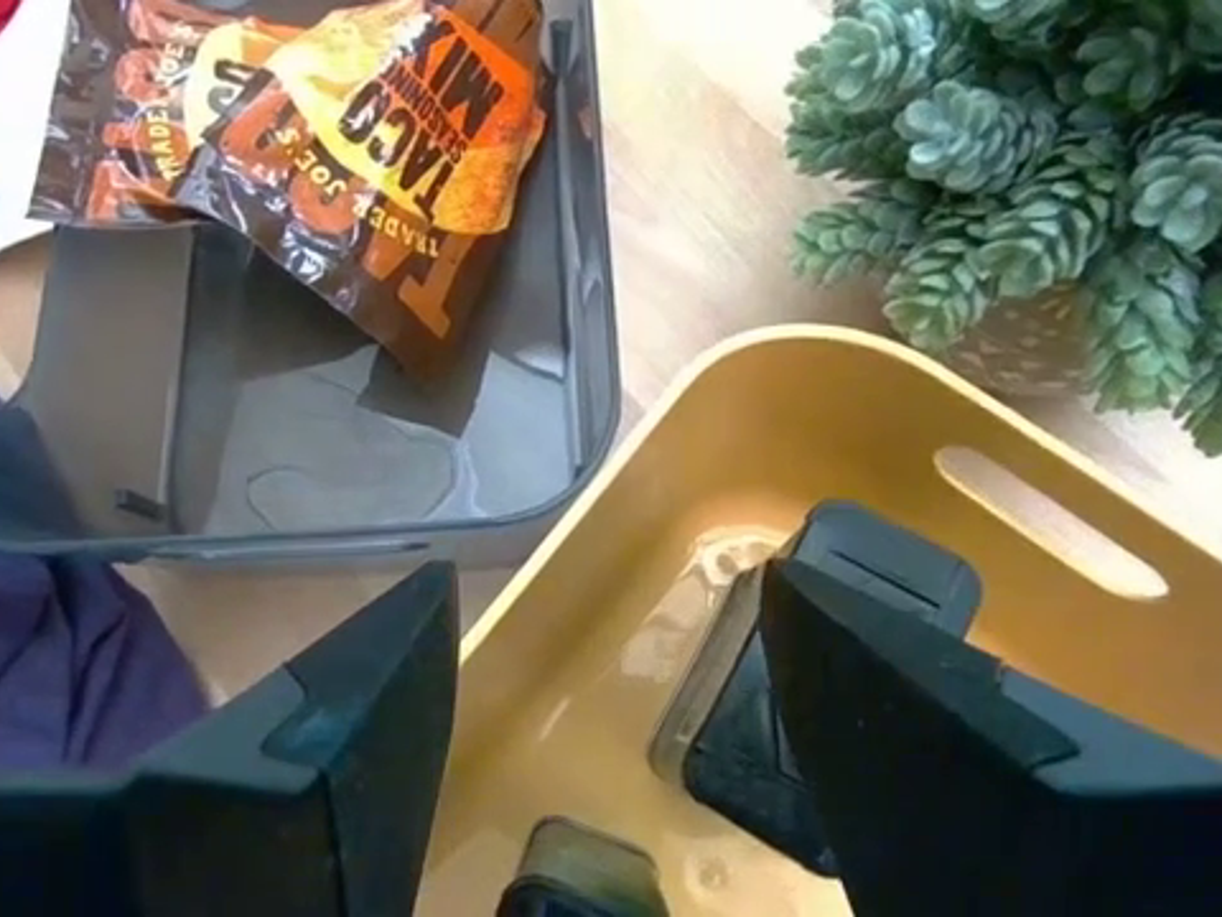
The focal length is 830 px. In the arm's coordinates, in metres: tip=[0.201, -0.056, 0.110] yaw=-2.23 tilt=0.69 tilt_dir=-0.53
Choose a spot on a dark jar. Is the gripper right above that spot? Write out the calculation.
Dark jar: at (716, 727)
Where the gripper would land: (620, 668)
Offset right in the picture ≈ 0.016 m
Offset up in the picture ≈ -0.016 m
Picture right, in the arm's axes = (cos(yaw), sin(yaw)) = (cos(-2.23), sin(-2.23)) = (-0.612, -0.790)
Picture up, in the arm's axes = (-sin(yaw), cos(yaw)) = (0.790, -0.612)
Move = offset right × picture right + offset up × picture up = 0.016 × (-0.612, -0.790) + (-0.016) × (0.790, -0.612) = (-0.022, -0.003) m
Goal = tip + move = (0.201, -0.056) + (-0.022, -0.003) = (0.179, -0.059) m
Length of the move = √((-0.022)² + (-0.003)²) = 0.022 m
Lined up (within 0.02 m)? 0.022 ≥ 0.02, so no
